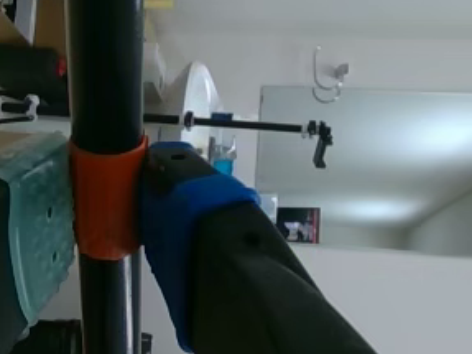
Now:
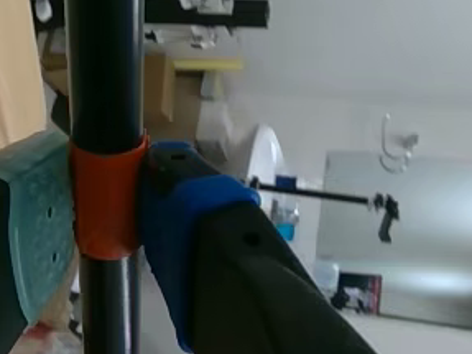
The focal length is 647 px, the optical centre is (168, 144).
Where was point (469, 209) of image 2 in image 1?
[399, 137]
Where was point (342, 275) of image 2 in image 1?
[281, 209]
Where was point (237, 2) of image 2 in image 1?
out of view
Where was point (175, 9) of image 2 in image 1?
out of view
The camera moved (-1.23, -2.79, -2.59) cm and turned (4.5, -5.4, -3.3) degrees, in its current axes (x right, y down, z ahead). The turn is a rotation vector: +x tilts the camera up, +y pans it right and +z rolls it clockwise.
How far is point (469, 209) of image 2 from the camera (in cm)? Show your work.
Match in image 1: (399, 137)
Lens distortion: small
Without the rotation = (399, 137) rotated by (-4.5, 5.4, 3.3) degrees = (470, 204)
Disparity in y = 204 - 209 = -5 px, too small to triangulate
Depth ~ 236.5 cm
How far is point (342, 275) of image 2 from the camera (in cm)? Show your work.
Match in image 1: (281, 209)
Lens distortion: small
Without the rotation = (281, 209) rotated by (-4.5, 5.4, 3.3) degrees = (341, 271)
Disparity in y = 271 - 275 = -4 px, too small to triangulate
Depth ~ 243.8 cm
